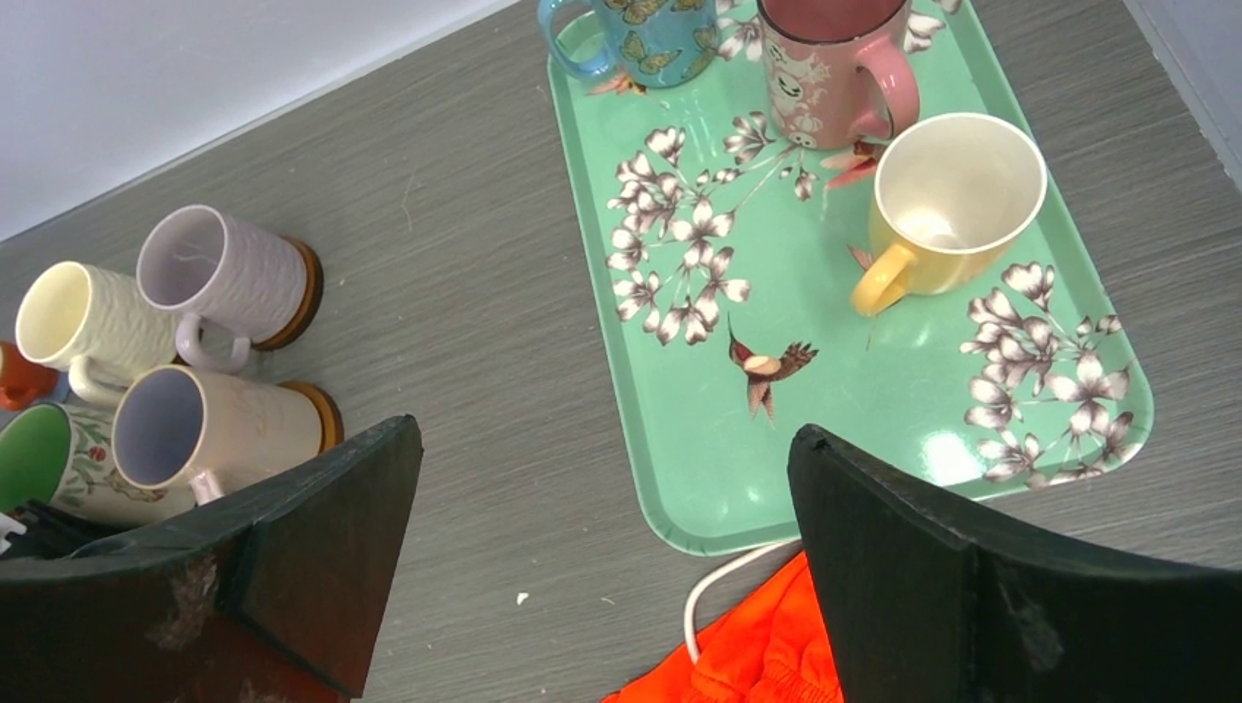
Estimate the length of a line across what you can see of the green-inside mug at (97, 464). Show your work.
True size ≈ 8.3 cm
Endpoints: (90, 518), (104, 412)
Apparent size = √((104 - 90)² + (518 - 412)²) = 107 px
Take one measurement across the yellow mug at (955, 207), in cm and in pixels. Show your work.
True size ≈ 10.0 cm
Endpoints: (938, 292), (974, 114)
Apparent size = √((974 - 938)² + (292 - 114)²) = 182 px
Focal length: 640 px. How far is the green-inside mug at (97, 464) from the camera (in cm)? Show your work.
Distance = focal length × true size / apparent size = 640 × 8.3 / 107 = 49.6 cm
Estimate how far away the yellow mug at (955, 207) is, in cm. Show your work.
Distance = focal length × true size / apparent size = 640 × 10.0 / 182 = 35.2 cm
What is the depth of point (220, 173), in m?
0.650
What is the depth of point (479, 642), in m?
0.458
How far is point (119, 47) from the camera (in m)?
0.564
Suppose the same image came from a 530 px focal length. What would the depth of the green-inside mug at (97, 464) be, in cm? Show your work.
Distance = focal length × true size / apparent size = 530 × 8.3 / 107 = 41.1 cm
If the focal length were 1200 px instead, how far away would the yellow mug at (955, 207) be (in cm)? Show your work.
Distance = focal length × true size / apparent size = 1200 × 10.0 / 182 = 65.9 cm
